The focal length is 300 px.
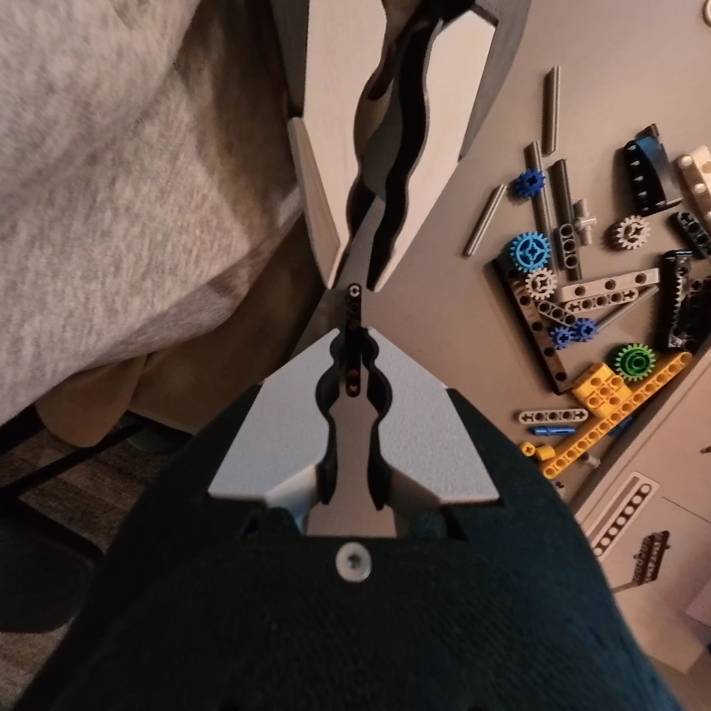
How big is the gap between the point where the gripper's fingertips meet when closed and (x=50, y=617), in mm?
285

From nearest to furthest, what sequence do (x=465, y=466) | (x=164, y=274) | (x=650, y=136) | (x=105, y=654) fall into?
(x=105, y=654) < (x=465, y=466) < (x=164, y=274) < (x=650, y=136)

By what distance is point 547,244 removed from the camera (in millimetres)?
161

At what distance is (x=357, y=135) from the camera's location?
160 millimetres

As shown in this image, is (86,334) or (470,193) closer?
(86,334)

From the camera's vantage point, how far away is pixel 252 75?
12.7 centimetres

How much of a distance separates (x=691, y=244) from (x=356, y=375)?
0.198 metres

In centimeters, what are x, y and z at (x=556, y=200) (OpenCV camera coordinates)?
(11.0, -8.5, 16.4)

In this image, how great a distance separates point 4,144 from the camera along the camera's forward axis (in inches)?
3.05

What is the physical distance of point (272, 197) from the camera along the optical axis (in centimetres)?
14.8

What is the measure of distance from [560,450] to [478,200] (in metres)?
0.153

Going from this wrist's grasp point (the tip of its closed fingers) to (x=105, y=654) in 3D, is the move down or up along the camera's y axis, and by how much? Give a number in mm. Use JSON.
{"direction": "down", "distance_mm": 55}

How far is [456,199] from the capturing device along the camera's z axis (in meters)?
0.164

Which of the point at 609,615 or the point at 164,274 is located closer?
the point at 609,615

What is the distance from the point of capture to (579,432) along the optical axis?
177 mm

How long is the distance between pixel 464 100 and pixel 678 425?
0.205m

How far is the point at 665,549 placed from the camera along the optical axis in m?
0.184

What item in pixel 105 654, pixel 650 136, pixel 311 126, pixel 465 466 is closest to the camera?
pixel 105 654

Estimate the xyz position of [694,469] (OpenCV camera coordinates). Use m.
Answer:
(0.199, 0.067, 0.175)

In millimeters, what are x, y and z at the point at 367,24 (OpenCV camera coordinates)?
(4, -100, 91)

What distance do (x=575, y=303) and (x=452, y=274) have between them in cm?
7.0

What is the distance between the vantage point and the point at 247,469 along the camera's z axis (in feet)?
0.227

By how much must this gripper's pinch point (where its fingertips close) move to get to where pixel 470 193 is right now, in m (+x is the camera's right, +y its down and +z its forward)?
(0.063, -0.075, 0.011)

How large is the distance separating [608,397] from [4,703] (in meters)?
2.095

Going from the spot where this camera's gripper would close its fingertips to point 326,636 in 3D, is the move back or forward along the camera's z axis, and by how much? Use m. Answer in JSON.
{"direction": "back", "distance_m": 0.111}

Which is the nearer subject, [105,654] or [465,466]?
[105,654]

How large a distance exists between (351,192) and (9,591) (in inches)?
12.63
